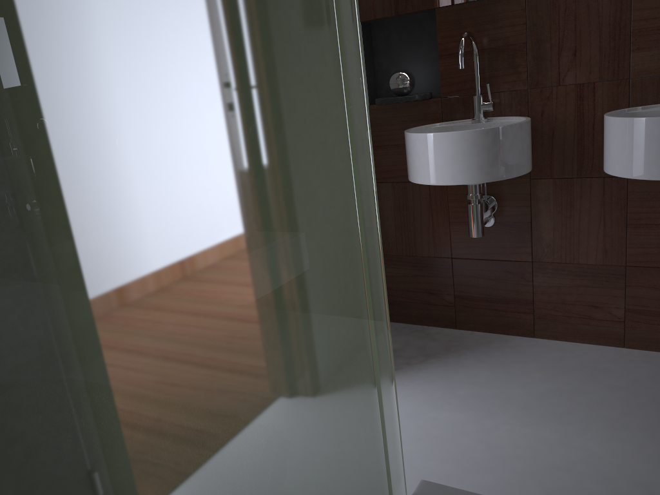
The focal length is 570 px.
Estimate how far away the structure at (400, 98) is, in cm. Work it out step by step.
Opposite edges: (375, 102), (432, 95)
Actual span ≈ 22.3 cm
Span in pixels = √((432 − 375)² + (102 − 95)²) = 57 px
Distance = focal length × actual span / span in pixels = 570 × 22.3 / 57 = 223.0 cm
